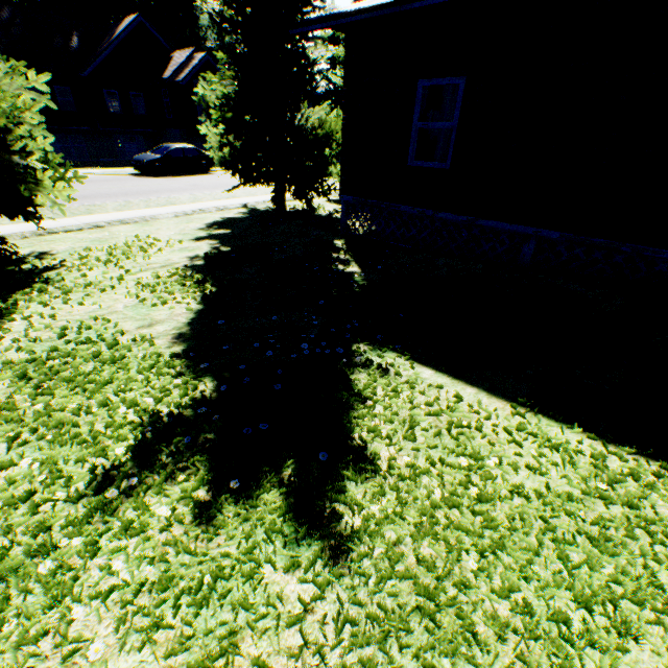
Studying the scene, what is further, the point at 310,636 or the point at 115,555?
the point at 115,555

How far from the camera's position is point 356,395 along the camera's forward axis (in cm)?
373

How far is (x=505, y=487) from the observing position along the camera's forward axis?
2783mm

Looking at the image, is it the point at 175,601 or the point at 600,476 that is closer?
the point at 175,601

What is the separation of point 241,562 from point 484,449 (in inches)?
89.8

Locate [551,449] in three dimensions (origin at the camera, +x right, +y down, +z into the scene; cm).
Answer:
(201, 106, 308)

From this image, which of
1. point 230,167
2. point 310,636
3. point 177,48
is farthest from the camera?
point 177,48

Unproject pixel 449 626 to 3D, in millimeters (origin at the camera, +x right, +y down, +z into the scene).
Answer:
(677, 1719, 1961)

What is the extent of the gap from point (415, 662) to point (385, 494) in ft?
3.23

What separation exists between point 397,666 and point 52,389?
4029mm

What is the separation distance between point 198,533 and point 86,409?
1920 millimetres

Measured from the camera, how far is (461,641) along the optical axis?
1916 mm

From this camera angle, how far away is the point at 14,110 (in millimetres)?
5852

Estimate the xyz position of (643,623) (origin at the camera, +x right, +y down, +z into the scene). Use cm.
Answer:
(189, 177, 204)

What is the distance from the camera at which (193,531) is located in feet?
8.00

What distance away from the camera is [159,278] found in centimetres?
648

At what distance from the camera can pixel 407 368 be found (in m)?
4.17

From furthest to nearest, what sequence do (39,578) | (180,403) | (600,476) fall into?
(180,403) > (600,476) > (39,578)

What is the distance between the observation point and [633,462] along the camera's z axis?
3.00 m

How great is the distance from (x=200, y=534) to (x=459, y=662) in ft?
5.90

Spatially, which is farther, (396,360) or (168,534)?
(396,360)

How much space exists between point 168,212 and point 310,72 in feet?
20.4

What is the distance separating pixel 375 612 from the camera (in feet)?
6.52
